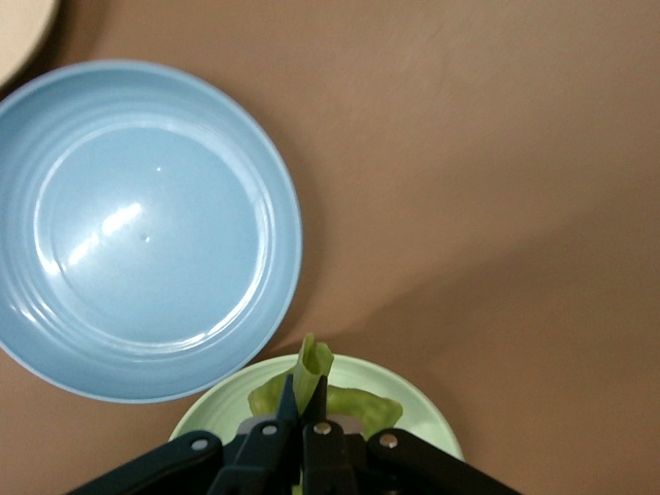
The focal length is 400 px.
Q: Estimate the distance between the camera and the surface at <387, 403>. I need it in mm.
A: 171
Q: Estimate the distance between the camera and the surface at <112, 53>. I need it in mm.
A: 238
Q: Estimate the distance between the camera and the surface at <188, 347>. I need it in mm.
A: 257
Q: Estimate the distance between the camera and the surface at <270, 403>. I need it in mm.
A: 162
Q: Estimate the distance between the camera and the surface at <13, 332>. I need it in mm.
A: 244
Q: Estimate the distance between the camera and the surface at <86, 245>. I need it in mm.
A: 251
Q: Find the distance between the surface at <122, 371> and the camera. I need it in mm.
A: 253
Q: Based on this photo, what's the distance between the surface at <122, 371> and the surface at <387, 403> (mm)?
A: 178
